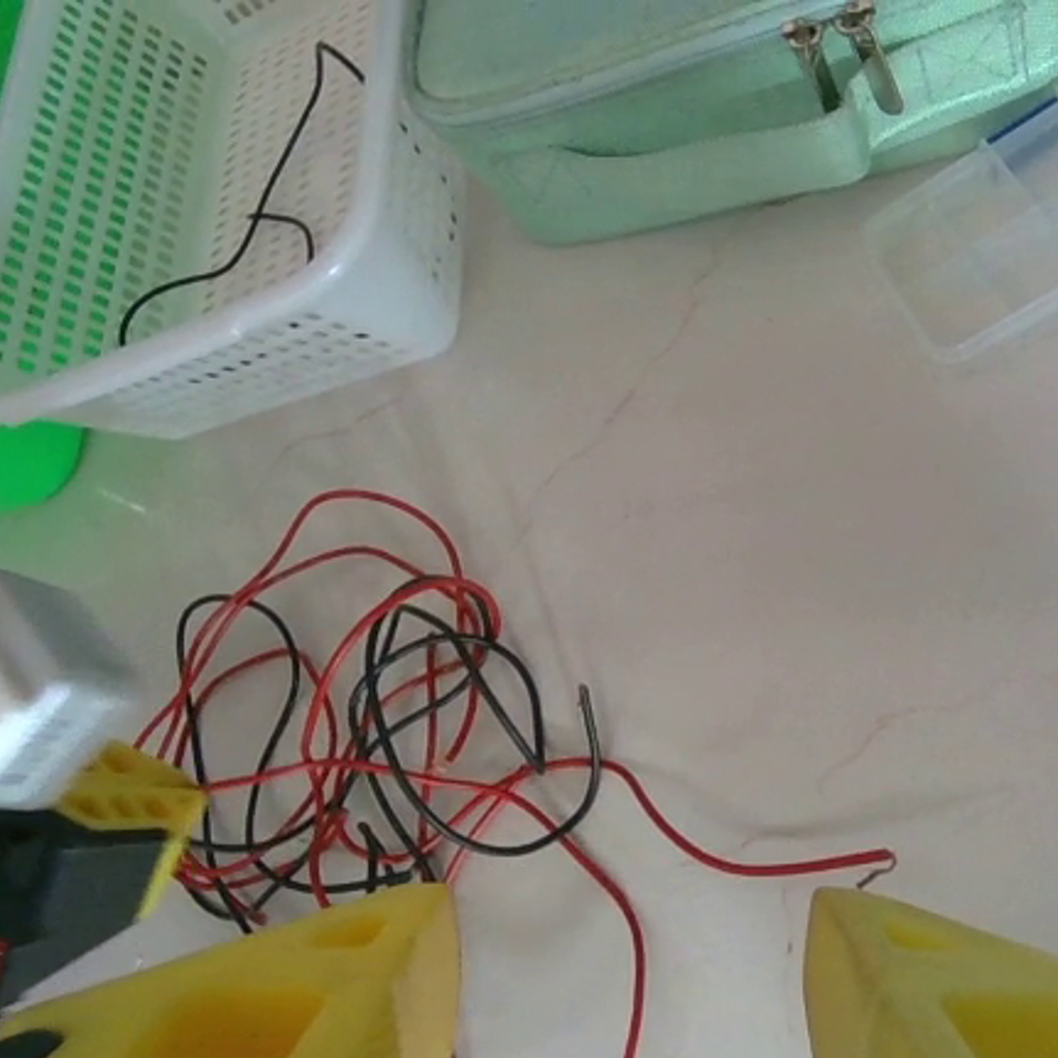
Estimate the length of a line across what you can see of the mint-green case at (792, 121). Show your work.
Actual size ≈ 20.3 cm
Edge pixels: (430, 121), (1005, 121)
Size in pixels = 1005 - 430 = 575 px
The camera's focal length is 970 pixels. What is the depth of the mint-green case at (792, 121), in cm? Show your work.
Distance from the camera = focal length * actual size / size in pixels = 970 * 20.3 / 575 = 34.2 cm
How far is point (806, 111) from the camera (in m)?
0.32
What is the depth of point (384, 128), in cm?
34.0
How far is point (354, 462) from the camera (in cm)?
45.0
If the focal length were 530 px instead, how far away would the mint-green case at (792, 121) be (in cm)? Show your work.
Distance from the camera = focal length * actual size / size in pixels = 530 * 20.3 / 575 = 18.7 cm
